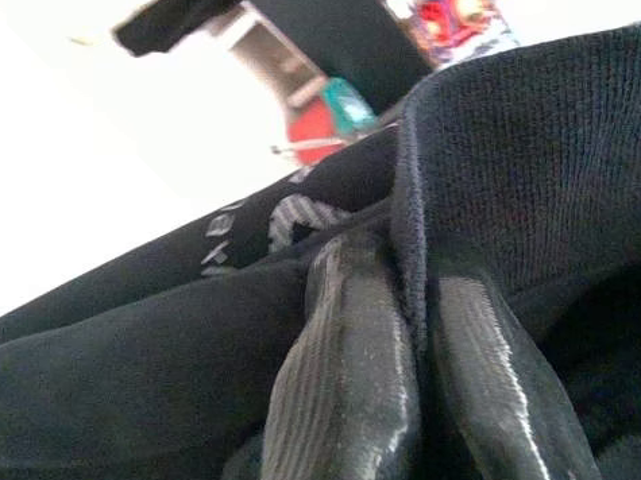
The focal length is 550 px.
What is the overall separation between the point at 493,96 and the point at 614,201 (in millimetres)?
32

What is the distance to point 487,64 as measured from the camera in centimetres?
7.5

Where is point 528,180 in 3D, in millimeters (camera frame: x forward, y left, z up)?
(86, -34, 10)

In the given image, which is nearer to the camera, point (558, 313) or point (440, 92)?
point (440, 92)

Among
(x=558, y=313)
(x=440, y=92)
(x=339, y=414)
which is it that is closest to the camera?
(x=339, y=414)

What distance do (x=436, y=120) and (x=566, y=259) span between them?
0.129 feet

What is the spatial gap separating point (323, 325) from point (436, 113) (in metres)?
0.036

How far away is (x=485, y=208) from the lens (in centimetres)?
8.8

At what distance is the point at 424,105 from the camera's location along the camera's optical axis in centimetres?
7.5

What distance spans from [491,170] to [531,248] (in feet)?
0.059

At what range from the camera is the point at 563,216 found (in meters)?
0.091

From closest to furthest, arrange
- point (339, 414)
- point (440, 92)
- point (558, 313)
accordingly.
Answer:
1. point (339, 414)
2. point (440, 92)
3. point (558, 313)

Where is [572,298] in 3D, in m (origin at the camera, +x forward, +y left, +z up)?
(0.103, -0.049, -0.011)

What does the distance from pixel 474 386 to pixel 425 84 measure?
4.3cm

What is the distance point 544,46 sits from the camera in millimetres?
72

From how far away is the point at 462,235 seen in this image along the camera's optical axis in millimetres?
84

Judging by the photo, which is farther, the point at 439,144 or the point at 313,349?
the point at 439,144

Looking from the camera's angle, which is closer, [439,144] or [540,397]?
[540,397]

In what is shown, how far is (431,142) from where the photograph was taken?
3.14 inches

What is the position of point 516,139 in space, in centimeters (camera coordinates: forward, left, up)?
(8.2, -3.0, 1.5)

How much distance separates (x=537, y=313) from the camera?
103 millimetres

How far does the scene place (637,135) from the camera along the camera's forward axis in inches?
3.26
